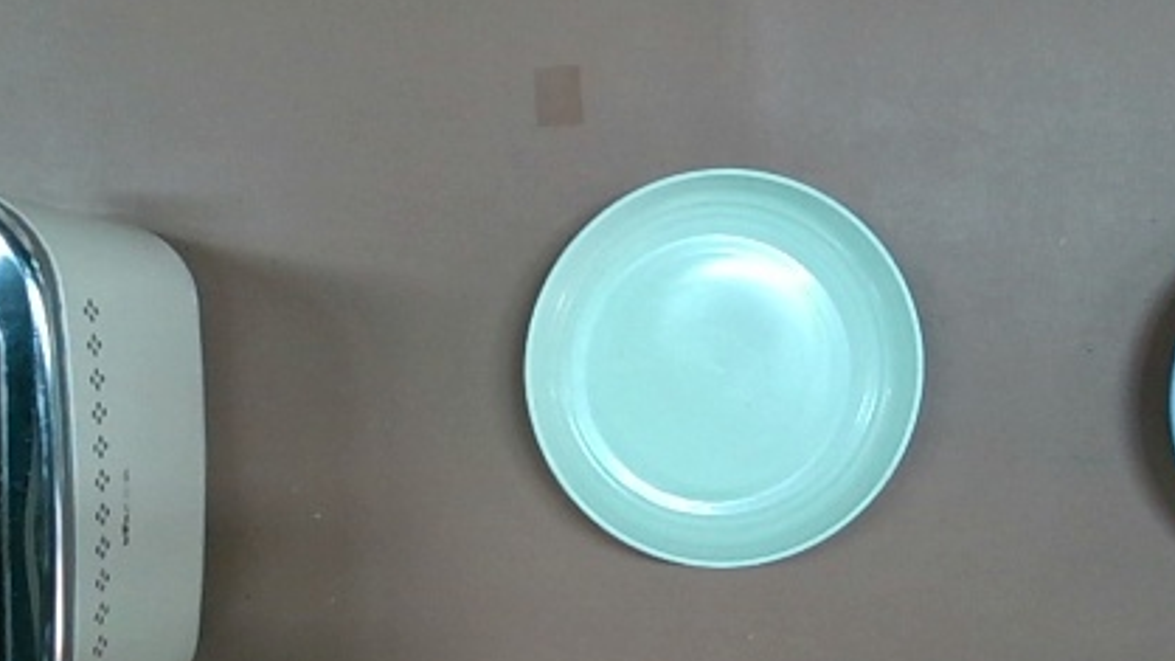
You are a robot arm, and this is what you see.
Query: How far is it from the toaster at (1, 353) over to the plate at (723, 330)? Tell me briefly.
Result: About 33.5 centimeters, straight-line.
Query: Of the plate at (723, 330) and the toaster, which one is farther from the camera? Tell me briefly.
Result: The plate.
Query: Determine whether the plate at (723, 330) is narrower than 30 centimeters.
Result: yes
